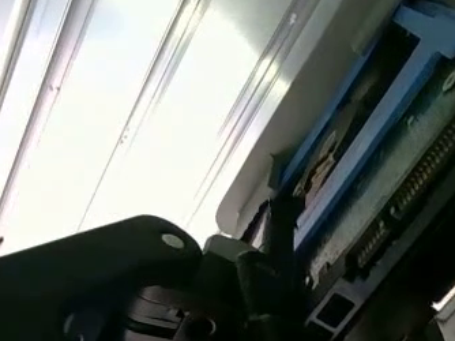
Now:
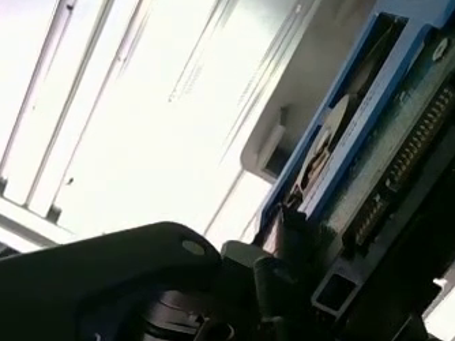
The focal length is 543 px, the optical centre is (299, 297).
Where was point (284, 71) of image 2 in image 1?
[273, 105]
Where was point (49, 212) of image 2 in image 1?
out of view
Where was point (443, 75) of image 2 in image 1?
moved
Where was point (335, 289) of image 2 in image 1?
moved
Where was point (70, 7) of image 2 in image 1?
out of view
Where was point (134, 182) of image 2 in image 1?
hidden
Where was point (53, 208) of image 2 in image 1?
out of view
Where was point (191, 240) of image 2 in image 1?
on the gripper
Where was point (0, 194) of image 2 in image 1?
out of view
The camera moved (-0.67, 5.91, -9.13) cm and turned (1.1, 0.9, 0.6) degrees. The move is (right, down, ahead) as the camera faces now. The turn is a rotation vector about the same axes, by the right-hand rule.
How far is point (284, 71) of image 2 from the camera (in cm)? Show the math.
Same point in image 1: (273, 105)
Lens distortion: small
Without the rotation = (273, 105) rotated by (-1.1, -0.9, -0.6) degrees = (263, 117)
Parallax in y = 117 - 71 = 46 px
Pixels from centre = 117 - 297 = -180 px
Depth = (focal length * move down - pixels from centre * move ahead) / parallax = (543 * 5.91 - (-180) * (-9.13)) / 46 = (3209.13 - 1643.4) / 46 = 1565.73 / 46 = 34.0 cm
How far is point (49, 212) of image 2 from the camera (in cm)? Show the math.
Same point in image 1: out of view, so can't triangulate
Depth by eye: about 39.3 cm
